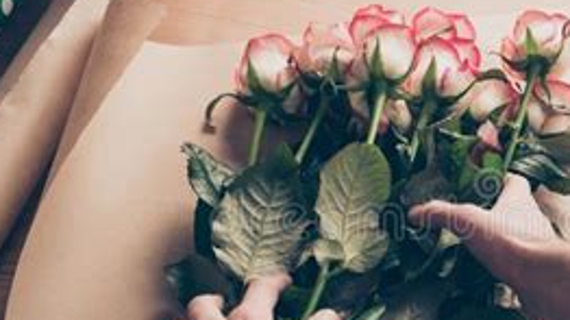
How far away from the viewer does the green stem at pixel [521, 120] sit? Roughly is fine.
Approximately 35 inches.
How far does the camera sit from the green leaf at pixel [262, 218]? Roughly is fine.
Approximately 32 inches.
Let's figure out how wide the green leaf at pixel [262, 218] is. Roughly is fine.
Approximately 2 inches.
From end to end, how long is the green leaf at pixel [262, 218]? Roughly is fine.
Approximately 4 inches.
